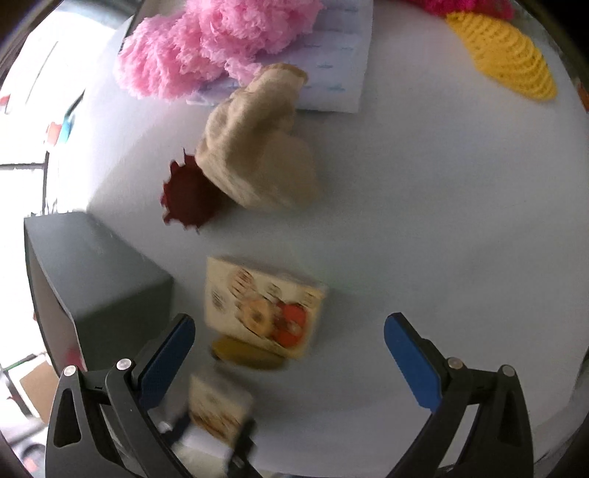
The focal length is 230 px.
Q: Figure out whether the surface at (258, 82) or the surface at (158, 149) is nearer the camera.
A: the surface at (258, 82)
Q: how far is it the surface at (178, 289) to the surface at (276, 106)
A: 0.156 meters
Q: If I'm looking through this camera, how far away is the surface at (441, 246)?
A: 0.118 meters
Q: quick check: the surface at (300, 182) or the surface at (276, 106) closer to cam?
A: the surface at (276, 106)
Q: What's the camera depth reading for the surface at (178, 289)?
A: 0.172 meters
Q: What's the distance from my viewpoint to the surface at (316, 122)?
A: 0.126 meters
